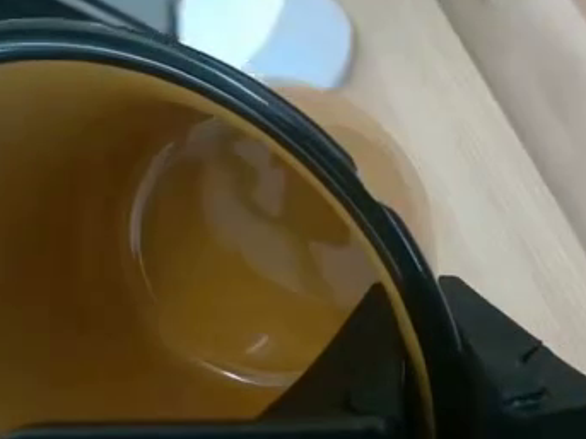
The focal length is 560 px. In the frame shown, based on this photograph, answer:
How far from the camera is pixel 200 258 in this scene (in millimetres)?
167

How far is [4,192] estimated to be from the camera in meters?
0.136

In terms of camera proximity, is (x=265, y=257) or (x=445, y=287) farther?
(x=265, y=257)

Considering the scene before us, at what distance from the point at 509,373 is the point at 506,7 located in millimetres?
379

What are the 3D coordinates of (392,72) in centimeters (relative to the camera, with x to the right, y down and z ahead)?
(7.6, -11.3, 41.7)

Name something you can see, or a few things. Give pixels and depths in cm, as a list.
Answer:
- white mug (260, 0): 35.0 cm
- yellow mug (111, 253): 16.4 cm

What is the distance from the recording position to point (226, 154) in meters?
0.156

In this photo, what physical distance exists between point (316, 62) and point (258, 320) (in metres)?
0.259

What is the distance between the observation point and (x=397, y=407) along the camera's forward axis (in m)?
0.062

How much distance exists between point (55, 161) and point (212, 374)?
0.074m

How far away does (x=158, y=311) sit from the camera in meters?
0.169

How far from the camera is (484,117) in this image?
1.216 ft

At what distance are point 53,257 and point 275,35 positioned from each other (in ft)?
0.764

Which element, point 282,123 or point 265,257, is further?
point 265,257

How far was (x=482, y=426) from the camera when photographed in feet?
0.226

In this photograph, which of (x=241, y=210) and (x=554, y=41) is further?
(x=554, y=41)

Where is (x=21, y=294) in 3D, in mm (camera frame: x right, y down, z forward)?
(-68, 19, 147)

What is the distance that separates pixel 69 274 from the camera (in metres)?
0.156
